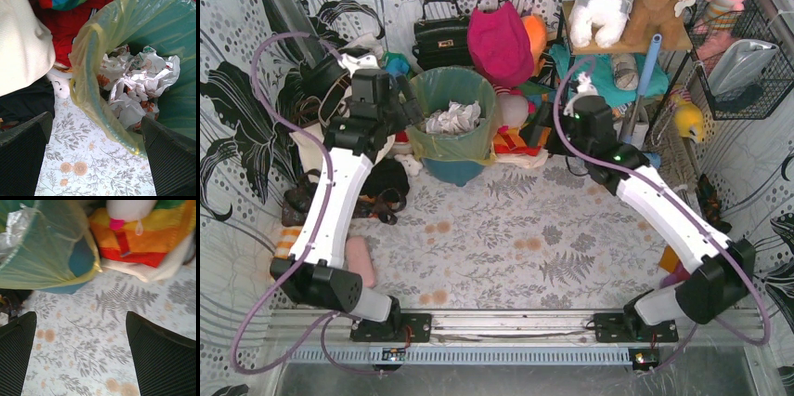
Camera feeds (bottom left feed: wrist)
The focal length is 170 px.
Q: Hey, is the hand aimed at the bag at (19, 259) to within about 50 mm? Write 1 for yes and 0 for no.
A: 0
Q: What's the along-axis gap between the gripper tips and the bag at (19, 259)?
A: 11.1 cm.
